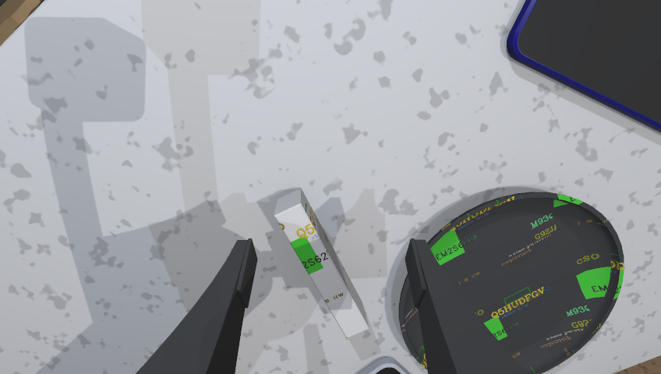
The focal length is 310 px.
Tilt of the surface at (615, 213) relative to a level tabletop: 0°
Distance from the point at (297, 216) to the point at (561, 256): 181 millimeters
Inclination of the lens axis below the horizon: 71°
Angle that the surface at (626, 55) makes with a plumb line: 90°
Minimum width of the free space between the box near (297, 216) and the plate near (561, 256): 22 millimeters
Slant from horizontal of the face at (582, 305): 21°
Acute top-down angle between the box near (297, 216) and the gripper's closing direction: 65°
